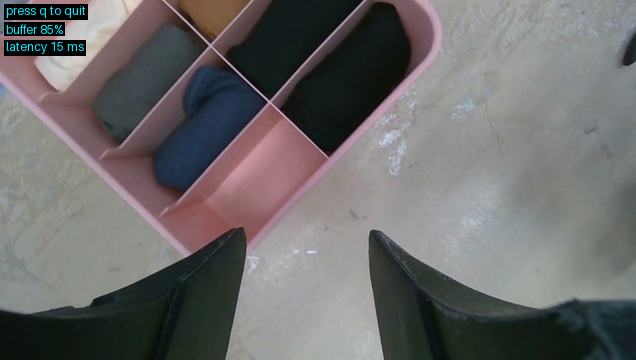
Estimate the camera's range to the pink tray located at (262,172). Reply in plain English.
The pink tray located at (262,172) is at a depth of 30.5 cm.
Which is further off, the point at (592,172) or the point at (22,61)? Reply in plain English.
Ranking the point at (592,172) and the point at (22,61) by depth, the farther comes out as the point at (592,172).
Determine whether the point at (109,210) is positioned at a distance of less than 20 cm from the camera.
no
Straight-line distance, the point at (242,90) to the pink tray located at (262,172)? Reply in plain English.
The distance separating the point at (242,90) and the pink tray located at (262,172) is roughly 8.4 cm.
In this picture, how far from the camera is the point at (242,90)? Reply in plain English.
The point at (242,90) has a depth from the camera of 24.8 cm.
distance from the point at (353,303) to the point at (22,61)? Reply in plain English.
Straight-line distance, the point at (353,303) to the point at (22,61): 34.3 cm.
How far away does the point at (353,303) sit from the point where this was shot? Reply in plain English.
Looking through the camera, the point at (353,303) is about 30.9 cm away.
